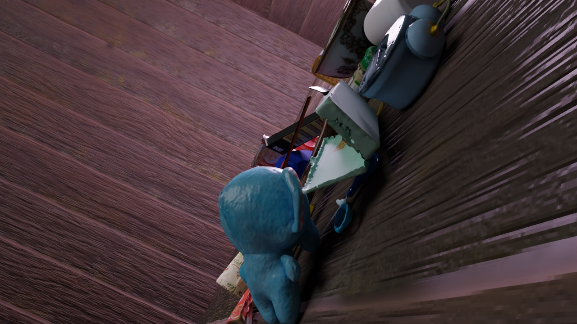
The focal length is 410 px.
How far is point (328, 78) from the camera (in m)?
0.868
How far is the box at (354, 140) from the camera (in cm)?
45.9
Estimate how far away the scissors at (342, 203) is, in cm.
45.1
